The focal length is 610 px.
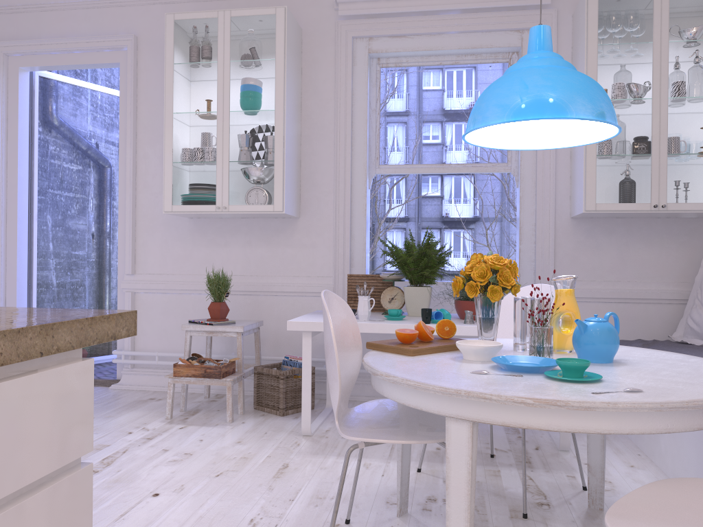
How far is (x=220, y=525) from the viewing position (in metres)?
2.14

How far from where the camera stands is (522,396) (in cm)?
140

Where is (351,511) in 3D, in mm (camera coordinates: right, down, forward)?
(-1, 881, 2161)

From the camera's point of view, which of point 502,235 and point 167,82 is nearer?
point 167,82

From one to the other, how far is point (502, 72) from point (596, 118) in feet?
7.47

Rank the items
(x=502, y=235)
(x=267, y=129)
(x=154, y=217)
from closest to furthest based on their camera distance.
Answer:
(x=267, y=129) → (x=154, y=217) → (x=502, y=235)

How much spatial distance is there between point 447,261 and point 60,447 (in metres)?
2.83

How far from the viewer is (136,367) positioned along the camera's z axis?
4.43 m

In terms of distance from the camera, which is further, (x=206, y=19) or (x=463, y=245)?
(x=463, y=245)

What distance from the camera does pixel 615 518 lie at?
46.3 inches

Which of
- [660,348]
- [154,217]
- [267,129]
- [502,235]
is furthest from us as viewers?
[502,235]

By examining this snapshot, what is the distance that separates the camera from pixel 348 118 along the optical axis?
417 cm

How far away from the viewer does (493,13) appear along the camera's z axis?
4.00 m

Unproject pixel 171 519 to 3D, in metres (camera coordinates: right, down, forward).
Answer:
(-0.64, 0.92, 2.19)

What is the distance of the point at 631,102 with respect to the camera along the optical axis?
3.50m

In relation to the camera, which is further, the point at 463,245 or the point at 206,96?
the point at 463,245

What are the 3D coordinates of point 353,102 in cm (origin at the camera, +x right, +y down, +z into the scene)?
(1, -111, 420)

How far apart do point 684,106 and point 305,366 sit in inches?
102

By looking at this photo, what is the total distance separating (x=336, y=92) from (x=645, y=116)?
76.5 inches

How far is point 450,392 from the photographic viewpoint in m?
1.47

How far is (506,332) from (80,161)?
3994 mm

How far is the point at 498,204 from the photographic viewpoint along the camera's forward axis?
23.8 feet

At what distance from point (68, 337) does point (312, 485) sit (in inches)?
72.8
